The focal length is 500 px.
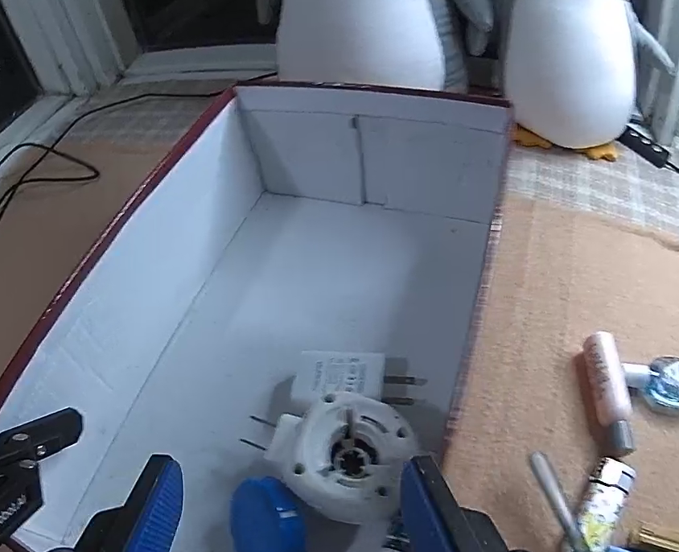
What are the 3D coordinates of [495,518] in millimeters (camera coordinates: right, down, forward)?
(82, 119, 222)

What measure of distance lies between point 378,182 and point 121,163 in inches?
11.20

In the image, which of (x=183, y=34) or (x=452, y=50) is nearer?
(x=452, y=50)

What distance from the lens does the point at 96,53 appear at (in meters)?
0.597

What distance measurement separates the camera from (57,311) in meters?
0.213

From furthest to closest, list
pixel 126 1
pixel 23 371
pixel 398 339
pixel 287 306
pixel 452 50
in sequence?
pixel 126 1 → pixel 452 50 → pixel 287 306 → pixel 398 339 → pixel 23 371

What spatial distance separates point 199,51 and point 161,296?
451 millimetres

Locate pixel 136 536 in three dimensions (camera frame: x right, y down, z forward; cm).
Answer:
(-3.7, 4.8, 7.7)

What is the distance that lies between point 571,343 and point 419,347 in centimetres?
9.8

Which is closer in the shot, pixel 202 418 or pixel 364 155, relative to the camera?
pixel 202 418

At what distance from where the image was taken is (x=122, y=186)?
1.470 feet

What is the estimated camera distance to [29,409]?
197mm

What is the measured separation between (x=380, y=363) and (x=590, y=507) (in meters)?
0.137

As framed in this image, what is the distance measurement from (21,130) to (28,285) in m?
0.327

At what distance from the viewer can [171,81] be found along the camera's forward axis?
0.601 metres

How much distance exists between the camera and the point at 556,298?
0.310 meters

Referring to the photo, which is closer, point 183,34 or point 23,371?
point 23,371

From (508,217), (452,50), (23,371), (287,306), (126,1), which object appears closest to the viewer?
(23,371)

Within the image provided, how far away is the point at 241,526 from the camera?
0.208 m

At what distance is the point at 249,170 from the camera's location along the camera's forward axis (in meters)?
0.377

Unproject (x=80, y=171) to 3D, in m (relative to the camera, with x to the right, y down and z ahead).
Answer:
(-0.278, -0.121, 0.483)

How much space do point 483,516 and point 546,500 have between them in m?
0.172

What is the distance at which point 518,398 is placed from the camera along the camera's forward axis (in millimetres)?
265
